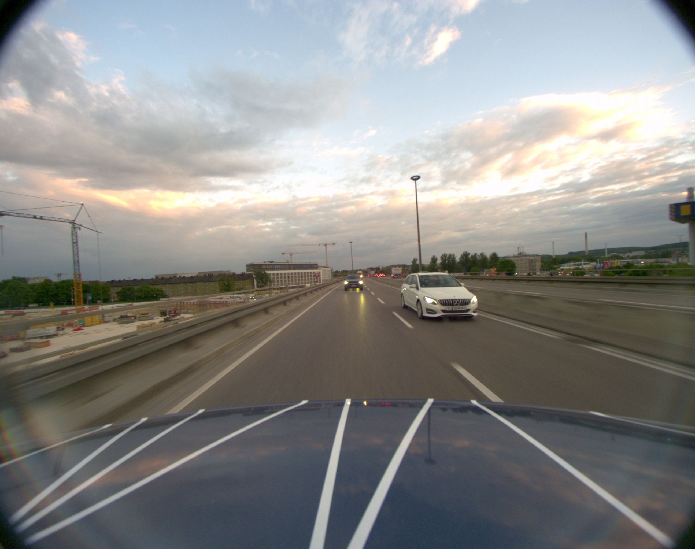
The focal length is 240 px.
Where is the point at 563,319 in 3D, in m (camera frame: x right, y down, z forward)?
(5.72, 1.12, 6.50)

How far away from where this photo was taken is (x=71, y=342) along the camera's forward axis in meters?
41.3

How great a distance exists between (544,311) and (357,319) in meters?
5.75

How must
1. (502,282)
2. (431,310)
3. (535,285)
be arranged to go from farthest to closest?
(502,282), (535,285), (431,310)

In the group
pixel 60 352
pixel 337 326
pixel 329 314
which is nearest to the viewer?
pixel 337 326

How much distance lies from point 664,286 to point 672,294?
1.01 m

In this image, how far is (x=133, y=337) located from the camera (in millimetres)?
39590

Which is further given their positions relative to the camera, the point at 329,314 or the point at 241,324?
the point at 329,314

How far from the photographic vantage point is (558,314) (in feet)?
22.0

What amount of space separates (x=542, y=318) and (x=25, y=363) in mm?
54775

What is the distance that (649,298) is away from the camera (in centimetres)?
1068

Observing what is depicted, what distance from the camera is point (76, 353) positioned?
31.7m

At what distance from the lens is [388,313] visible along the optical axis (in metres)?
10.2

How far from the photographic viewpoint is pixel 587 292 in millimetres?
14150

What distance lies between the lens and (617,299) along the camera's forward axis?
10.5 m

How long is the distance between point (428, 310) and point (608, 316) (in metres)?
4.51

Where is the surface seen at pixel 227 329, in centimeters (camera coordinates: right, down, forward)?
(-321, 138, 643)

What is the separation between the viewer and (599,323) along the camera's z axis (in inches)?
220

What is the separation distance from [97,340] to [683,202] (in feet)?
363

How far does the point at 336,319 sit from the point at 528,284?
18.8 meters

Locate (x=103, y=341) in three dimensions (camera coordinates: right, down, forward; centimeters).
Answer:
(-4119, 1076, 4093)

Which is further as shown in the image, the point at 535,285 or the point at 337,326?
the point at 535,285

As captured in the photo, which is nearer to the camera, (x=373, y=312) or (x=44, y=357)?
(x=373, y=312)
